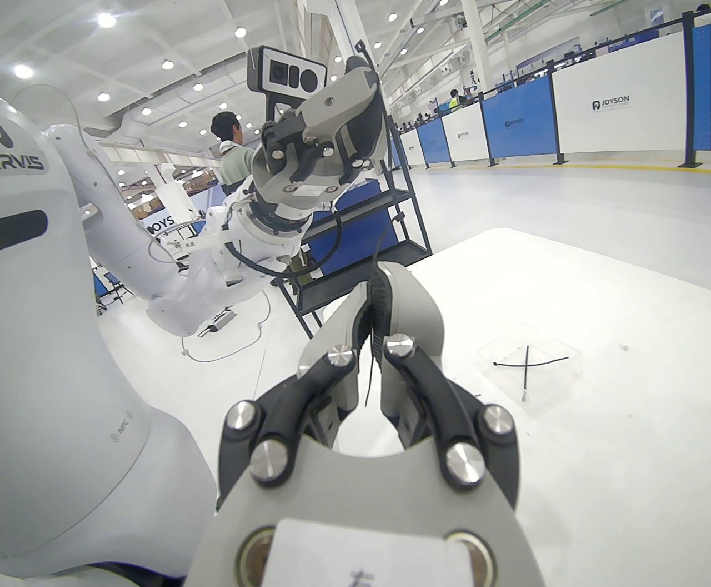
(1) the depth at the spot at pixel (239, 230)? Roughly is fine.
Solution: 0.3 meters.
(2) Which is the more distant of the spot at pixel (429, 364) and the spot at pixel (276, 22)?
Solution: The spot at pixel (276, 22).
(3) Given 9 meters, is the spot at pixel (196, 154) nearer the camera than that? (Y/N)
Solution: Y.
(4) Out of the spot at pixel (112, 74) and the spot at pixel (452, 215), which one is the farther away?
Solution: The spot at pixel (112, 74).
(5) distance from camera to the spot at pixel (168, 20)? Roughly is fine.
Solution: 3.1 meters.
